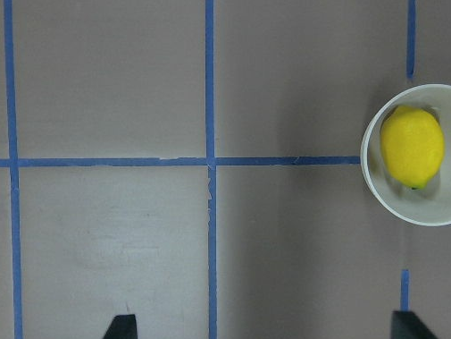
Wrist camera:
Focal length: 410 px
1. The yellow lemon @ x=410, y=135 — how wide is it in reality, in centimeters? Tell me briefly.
Best guess: 6.8cm.
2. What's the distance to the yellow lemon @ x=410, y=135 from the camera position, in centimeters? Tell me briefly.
Somewhere near 45.3cm.
